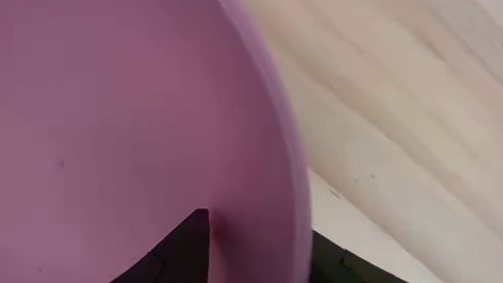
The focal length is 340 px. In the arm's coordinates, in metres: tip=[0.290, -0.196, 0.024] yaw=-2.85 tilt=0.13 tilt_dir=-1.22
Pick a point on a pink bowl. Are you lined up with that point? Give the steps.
Pink bowl: at (87, 114)
Spot straight below the gripper: (244, 221)
Offset right in the image ≈ -0.058 m
Offset up in the image ≈ 0.032 m
Image right, in the arm's axes = (cos(yaw), sin(yaw)) = (cos(-2.85), sin(-2.85)) = (-0.958, -0.287)
Image up, in the arm's axes = (-sin(yaw), cos(yaw)) = (0.287, -0.958)
Move = offset right · image right + offset up · image up = -0.058 · (-0.958, -0.287) + 0.032 · (0.287, -0.958) = (0.065, -0.014) m
Goal = tip + move = (0.290, -0.196) + (0.065, -0.014) = (0.355, -0.210) m
Length of the move = √(0.065² + (-0.014)²) = 0.066 m
Lined up (within 0.02 m)? 0.066 ≥ 0.02, so no
